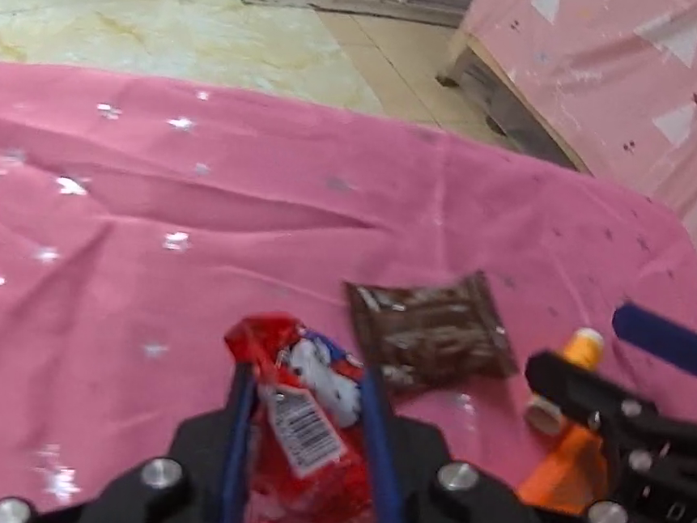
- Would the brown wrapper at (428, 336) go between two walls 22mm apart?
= no
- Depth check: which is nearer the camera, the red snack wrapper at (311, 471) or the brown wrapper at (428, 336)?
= red snack wrapper
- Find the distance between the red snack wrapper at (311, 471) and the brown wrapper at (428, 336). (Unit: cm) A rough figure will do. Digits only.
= 9
